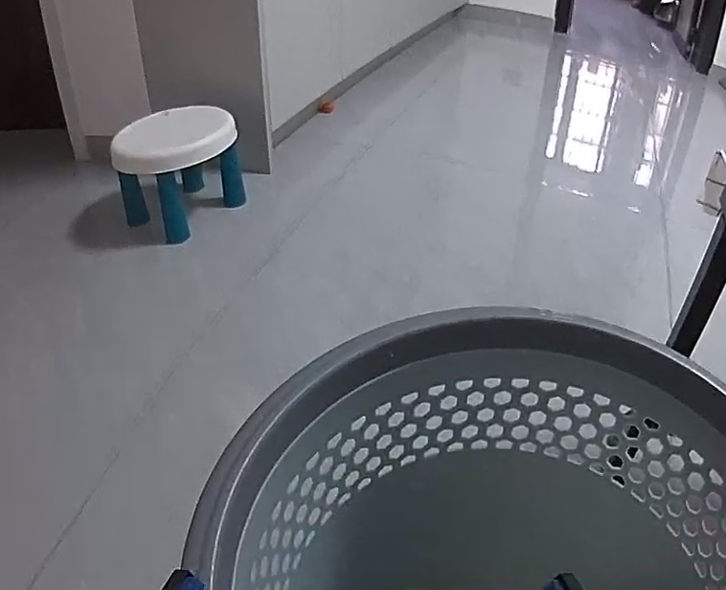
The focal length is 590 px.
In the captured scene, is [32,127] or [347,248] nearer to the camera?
[347,248]

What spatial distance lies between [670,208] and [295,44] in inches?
39.50

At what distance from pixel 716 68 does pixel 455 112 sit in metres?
1.813

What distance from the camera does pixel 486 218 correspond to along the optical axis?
4.063ft

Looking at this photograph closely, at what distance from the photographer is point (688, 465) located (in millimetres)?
255

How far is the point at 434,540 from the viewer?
0.342 meters

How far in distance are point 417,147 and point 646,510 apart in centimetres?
132.1

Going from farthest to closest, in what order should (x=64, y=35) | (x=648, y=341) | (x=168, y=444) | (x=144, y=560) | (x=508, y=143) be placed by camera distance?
(x=508, y=143), (x=64, y=35), (x=168, y=444), (x=144, y=560), (x=648, y=341)

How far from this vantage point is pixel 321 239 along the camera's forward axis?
3.785 ft

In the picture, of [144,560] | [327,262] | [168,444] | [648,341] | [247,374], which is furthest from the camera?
[327,262]

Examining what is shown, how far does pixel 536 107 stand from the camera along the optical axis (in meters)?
1.803

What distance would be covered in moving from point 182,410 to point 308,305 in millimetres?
289

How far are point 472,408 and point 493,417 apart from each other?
0.046ft

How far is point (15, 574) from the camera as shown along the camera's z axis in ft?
1.980

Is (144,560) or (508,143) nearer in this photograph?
(144,560)

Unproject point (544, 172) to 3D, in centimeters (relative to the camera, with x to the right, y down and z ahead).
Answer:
(45.2, -32.5, 143.2)

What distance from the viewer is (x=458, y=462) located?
315 mm

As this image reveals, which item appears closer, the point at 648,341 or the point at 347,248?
the point at 648,341

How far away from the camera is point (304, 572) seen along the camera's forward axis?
266 millimetres

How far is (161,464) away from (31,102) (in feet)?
5.319

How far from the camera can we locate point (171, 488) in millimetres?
716

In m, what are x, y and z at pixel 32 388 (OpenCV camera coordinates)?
(-0.548, 0.128, 0.857)

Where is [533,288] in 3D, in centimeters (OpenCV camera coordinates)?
(31.1, -1.9, 105.6)
